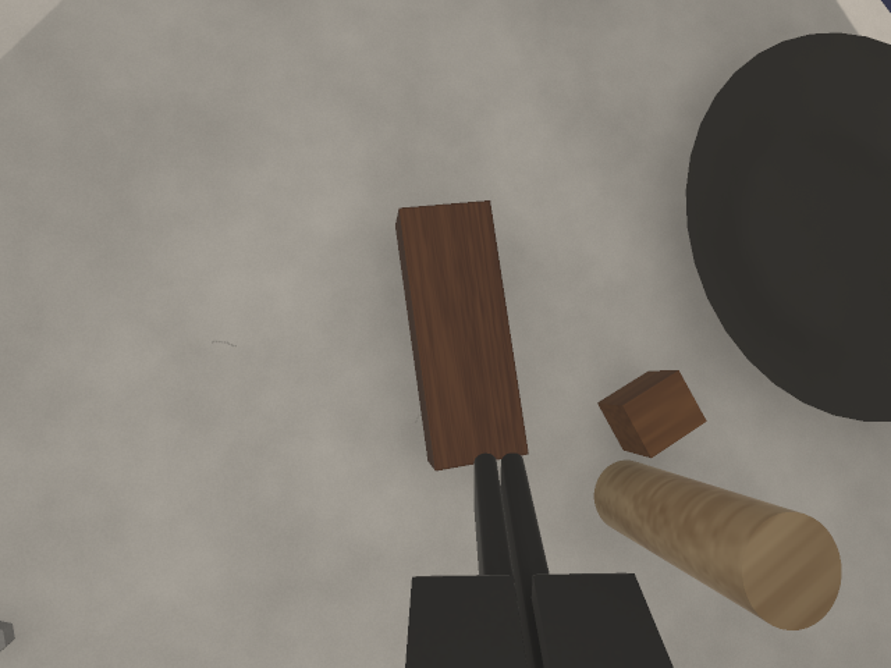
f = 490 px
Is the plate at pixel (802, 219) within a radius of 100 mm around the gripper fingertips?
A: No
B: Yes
A
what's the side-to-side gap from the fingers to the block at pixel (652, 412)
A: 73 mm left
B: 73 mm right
B
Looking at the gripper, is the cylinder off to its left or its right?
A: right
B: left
A
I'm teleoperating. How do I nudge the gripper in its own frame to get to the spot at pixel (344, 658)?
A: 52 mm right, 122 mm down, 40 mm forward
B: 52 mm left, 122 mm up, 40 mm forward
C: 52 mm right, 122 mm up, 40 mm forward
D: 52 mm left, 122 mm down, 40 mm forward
D
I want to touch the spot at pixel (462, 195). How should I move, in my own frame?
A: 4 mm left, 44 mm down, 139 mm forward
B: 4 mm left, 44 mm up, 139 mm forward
B
